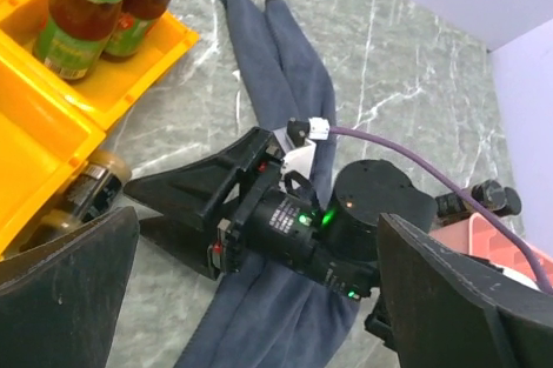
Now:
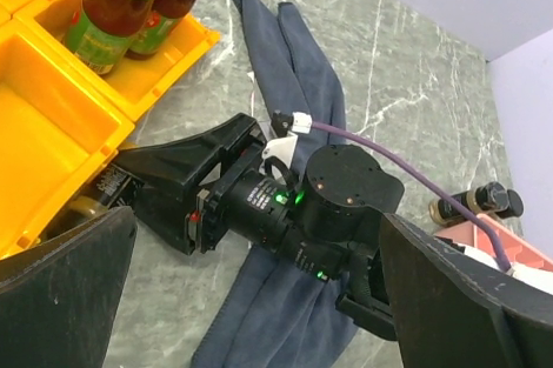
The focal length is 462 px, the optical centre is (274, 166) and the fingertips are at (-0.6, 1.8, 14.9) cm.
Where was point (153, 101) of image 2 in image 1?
[126, 108]
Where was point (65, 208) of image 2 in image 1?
[35, 223]
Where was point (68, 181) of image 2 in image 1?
[36, 194]
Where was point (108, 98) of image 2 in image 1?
[77, 106]
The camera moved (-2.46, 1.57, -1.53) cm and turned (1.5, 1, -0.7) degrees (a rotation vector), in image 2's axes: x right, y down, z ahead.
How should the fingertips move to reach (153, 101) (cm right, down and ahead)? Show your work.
Same point in image 1: (126, 108)
Lens distortion: small
Without the rotation = (126, 108) rotated by (-1.5, -1, 0.7) degrees = (118, 118)
Shift in x = 118 - 153 = -35 px
Pixels from centre = 118 - 274 = -156 px
Depth = (focal length × move right - pixels from centre × move ahead) / shift = (462 × (-2.46) - (-156) × (-1.53)) / (-35) = (-1136.52 - 238.68) / (-35) = -1375.2 / (-35) = 39.3 cm
Right of the camera = (x - centre x) × depth / focal length = (153 - 274) × 39.3 / 462 = -10.3 cm
Down from the camera = (y - centre y) × depth / focal length = (101 - 166) × 39.3 / 462 = -5.5 cm
From the fingertips = (right, down, depth) - fingertips = (-10.3, -5.5, 39.3) - (-0.6, 1.8, 14.9) = (-9.7, -7.3, 24.4) cm
Would closing now pinch that exact spot? no
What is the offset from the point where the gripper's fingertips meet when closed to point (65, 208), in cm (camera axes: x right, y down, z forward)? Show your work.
Same point in image 1: (35, 223)
Lens distortion: small
Without the rotation = (35, 223) rotated by (-1.5, -1, 0.7) degrees = (23, 233)
Shift in x = 23 - 65 = -42 px
Pixels from centre = 23 - 274 = -251 px
Depth = (focal length × move right - pixels from centre × move ahead) / shift = (462 × (-2.46) - (-251) × (-1.53)) / (-42) = (-1136.52 - 384.03) / (-42) = -1520.55 / (-42) = 36.2 cm
Right of the camera = (x - centre x) × depth / focal length = (65 - 274) × 36.2 / 462 = -16.4 cm
Down from the camera = (y - centre y) × depth / focal length = (208 - 166) × 36.2 / 462 = 3.3 cm
From the fingertips = (right, down, depth) - fingertips = (-16.4, 3.3, 36.2) - (-0.6, 1.8, 14.9) = (-15.8, 1.5, 21.3) cm
Would closing now pinch that exact spot? no
